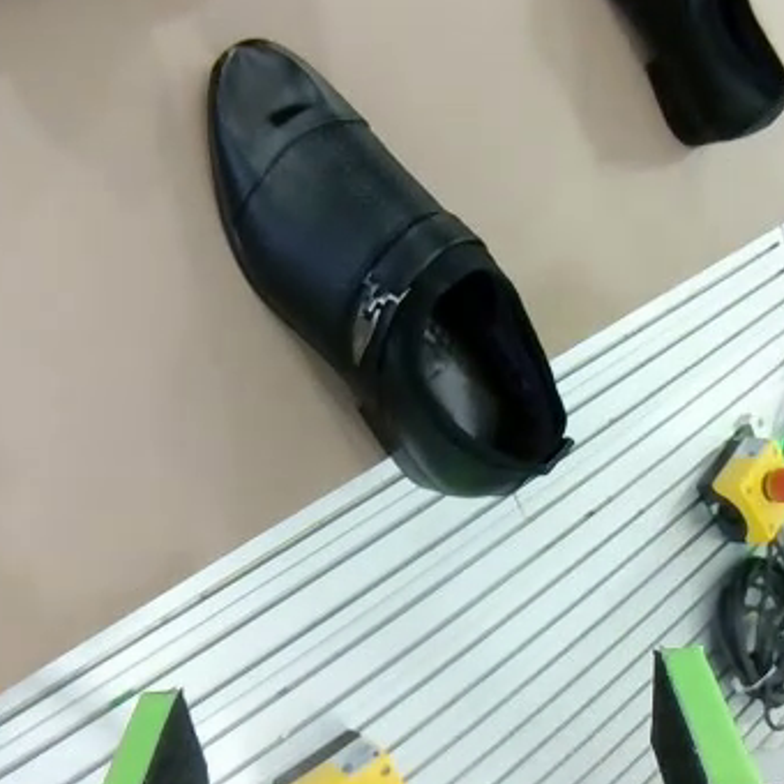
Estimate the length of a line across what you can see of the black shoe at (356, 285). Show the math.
Actual size ≈ 9.6 cm
Endpoints: (299, 333), (445, 213)
Apparent size = √((445 - 299)² + (333 - 213)²) = 189 px
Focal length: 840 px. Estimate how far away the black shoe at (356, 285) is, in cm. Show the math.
Distance from the camera = focal length · actual size / apparent size = 840 · 9.6 / 189 = 42.7 cm
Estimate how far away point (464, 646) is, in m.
0.659
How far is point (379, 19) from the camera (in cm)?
46.8
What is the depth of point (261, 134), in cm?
39.8
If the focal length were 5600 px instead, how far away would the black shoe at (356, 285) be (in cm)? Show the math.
Distance from the camera = focal length · actual size / apparent size = 5600 · 9.6 / 189 = 284.4 cm
